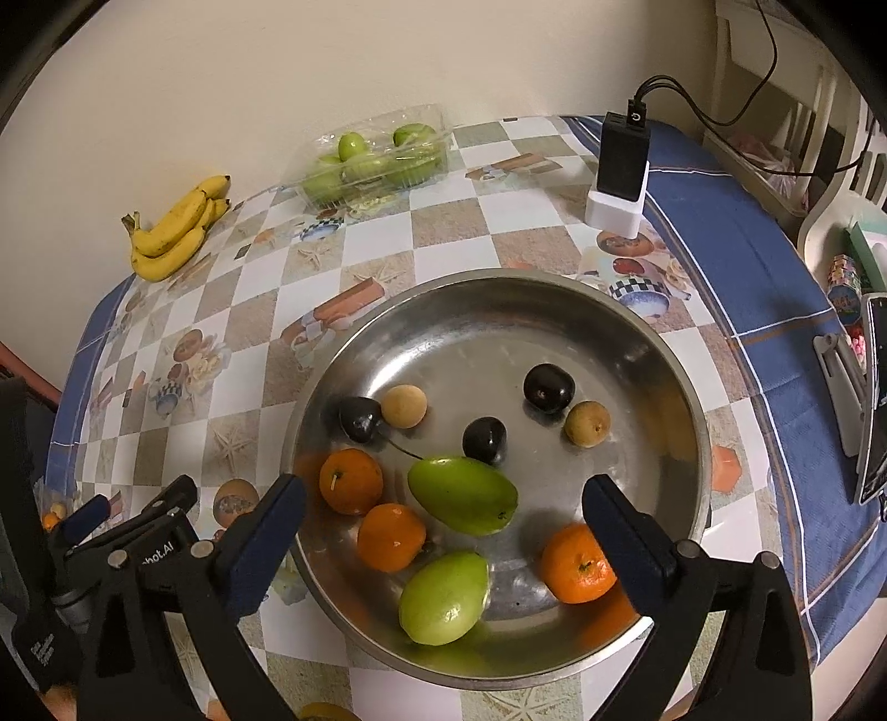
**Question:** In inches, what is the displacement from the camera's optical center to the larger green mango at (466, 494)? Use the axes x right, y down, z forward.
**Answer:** [0.5, 2.1, 6.0]

